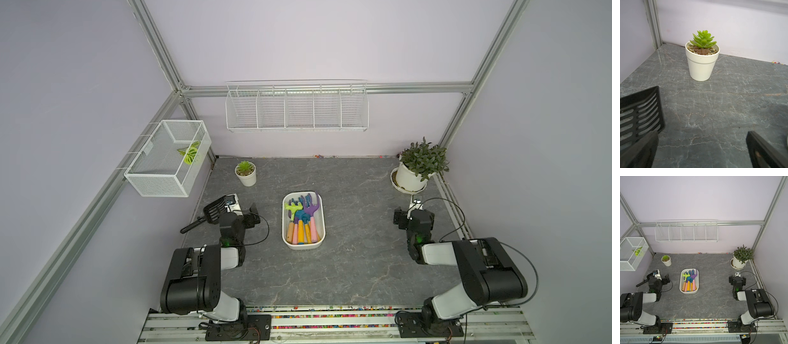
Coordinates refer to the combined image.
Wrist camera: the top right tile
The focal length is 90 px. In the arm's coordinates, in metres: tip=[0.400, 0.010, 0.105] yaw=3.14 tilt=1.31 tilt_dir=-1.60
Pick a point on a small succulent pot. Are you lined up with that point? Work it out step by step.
Small succulent pot: pixel (701, 65)
Going straight down, the gripper lands at: (695, 159)
Error right in the image ≈ 0.007 m
Error up in the image ≈ 0.172 m
Image right, in the arm's axes = (cos(yaw), sin(yaw)) = (cos(3.14), sin(3.14)) = (-1.000, 0.002)
Image up, in the arm's axes = (-sin(yaw), cos(yaw)) = (-0.002, -1.000)
Move = error right × image right + error up × image up = 0.007 × (-1.000, 0.002) + 0.172 × (-0.002, -1.000) = (-0.007, -0.172) m
Goal = tip + move = (0.400, 0.010) + (-0.007, -0.172) = (0.393, -0.162) m
Length of the move = √((-0.007)² + (-0.172)²) = 0.172 m
Lined up (within 0.02 m)? 0.172 ≥ 0.02, so no
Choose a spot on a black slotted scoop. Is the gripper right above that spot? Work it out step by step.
Black slotted scoop: pixel (627, 125)
Going straight down, the gripper lands at: (695, 159)
Error right in the image ≈ -0.133 m
Error up in the image ≈ 0.048 m
Image right, in the arm's axes = (cos(yaw), sin(yaw)) = (cos(3.14), sin(3.14)) = (-1.000, 0.002)
Image up, in the arm's axes = (-sin(yaw), cos(yaw)) = (-0.002, -1.000)
Move = error right × image right + error up × image up = -0.133 × (-1.000, 0.002) + 0.048 × (-0.002, -1.000) = (0.133, -0.048) m
Goal = tip + move = (0.400, 0.010) + (0.133, -0.048) = (0.533, -0.038) m
Length of the move = √(0.133² + (-0.048)²) = 0.141 m
Lined up (within 0.02 m)? 0.141 ≥ 0.02, so no
